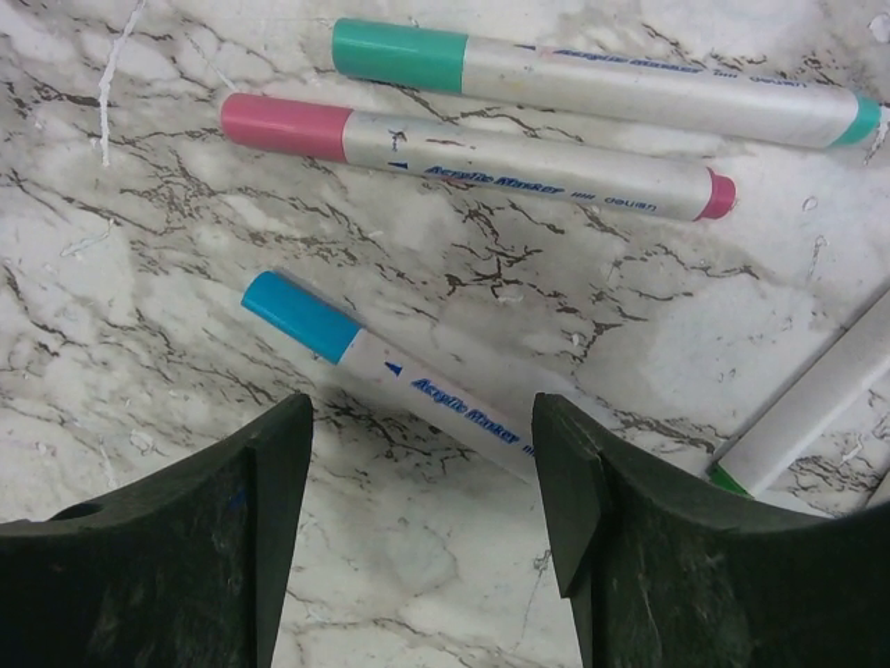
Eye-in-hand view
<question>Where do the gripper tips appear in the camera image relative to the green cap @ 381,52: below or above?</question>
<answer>below</answer>
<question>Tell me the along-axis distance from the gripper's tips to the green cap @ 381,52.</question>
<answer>47 mm</answer>
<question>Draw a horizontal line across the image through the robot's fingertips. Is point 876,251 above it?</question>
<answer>yes</answer>
